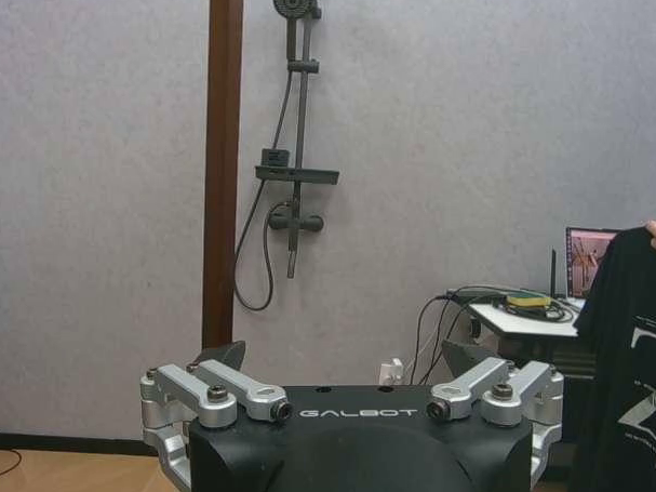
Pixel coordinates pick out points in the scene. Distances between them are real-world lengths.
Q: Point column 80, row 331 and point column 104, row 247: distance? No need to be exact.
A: About 1ft.
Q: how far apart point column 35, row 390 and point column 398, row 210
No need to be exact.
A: About 5ft.
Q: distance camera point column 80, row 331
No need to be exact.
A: About 5ft.
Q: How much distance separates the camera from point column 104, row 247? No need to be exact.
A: About 5ft.
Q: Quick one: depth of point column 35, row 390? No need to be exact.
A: About 5ft.
